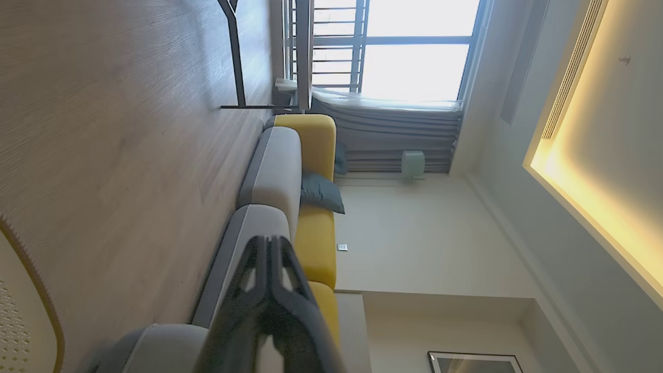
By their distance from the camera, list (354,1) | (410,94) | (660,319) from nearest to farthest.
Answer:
1. (660,319)
2. (354,1)
3. (410,94)

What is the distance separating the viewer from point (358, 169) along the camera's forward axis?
4141 mm

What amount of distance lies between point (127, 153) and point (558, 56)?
3.161 meters

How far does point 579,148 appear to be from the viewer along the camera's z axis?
2.679m

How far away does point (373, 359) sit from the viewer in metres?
2.464

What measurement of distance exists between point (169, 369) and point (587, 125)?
2.959 metres

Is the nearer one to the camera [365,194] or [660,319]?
[660,319]

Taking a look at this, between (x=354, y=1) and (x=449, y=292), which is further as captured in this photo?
(x=354, y=1)

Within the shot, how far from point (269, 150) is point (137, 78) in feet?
5.228

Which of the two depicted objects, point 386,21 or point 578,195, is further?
point 386,21

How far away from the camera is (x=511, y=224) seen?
335.3cm

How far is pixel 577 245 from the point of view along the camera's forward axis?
257.5cm

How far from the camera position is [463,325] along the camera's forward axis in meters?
2.791

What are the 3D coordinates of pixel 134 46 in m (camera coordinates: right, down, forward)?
(-0.537, -0.385, 0.893)

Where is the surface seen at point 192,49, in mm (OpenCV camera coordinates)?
(-545, -538, 1317)

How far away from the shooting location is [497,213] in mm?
3511

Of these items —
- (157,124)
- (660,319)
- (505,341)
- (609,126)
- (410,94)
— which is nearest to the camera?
(157,124)

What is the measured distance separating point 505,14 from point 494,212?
176.8 cm

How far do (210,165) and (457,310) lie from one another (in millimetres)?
2178

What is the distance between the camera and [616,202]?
7.672 ft

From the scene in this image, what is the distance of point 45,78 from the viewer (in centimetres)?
57.8

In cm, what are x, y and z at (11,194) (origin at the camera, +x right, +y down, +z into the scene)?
(-52.9, 1.1, 49.8)

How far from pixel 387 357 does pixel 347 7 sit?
3.125 m
